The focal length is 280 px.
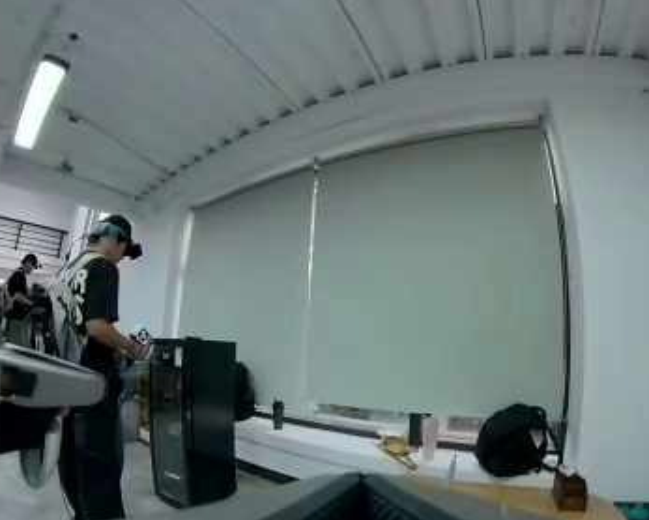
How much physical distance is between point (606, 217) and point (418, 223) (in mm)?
1119

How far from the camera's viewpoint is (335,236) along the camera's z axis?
216.3cm

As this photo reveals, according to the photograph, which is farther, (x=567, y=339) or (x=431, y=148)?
(x=431, y=148)

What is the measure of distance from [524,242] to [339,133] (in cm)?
153.2

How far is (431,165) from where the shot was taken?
6.331 feet

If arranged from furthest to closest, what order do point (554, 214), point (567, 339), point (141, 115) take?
point (141, 115), point (554, 214), point (567, 339)

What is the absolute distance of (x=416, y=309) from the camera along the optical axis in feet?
5.558

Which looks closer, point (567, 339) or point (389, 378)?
point (567, 339)

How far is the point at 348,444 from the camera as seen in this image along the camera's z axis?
1549mm

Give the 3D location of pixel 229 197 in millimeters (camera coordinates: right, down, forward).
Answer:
(-1001, -680, 3057)

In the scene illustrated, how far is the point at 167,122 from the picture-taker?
2463mm

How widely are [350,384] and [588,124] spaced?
2.252m

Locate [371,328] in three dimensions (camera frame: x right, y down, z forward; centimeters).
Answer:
(30.7, 44.4, 181.3)

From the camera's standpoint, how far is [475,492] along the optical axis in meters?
0.746

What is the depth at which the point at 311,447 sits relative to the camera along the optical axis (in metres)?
1.569

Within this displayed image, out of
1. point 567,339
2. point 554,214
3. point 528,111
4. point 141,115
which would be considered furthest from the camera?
point 141,115

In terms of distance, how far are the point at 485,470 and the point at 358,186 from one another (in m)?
2.055

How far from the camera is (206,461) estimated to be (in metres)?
1.347

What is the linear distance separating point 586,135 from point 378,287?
1.605 meters

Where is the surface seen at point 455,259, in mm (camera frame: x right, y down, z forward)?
(801, -33, 1659)

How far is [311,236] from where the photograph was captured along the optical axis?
2289mm

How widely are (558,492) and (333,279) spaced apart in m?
1.802

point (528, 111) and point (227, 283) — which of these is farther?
point (227, 283)
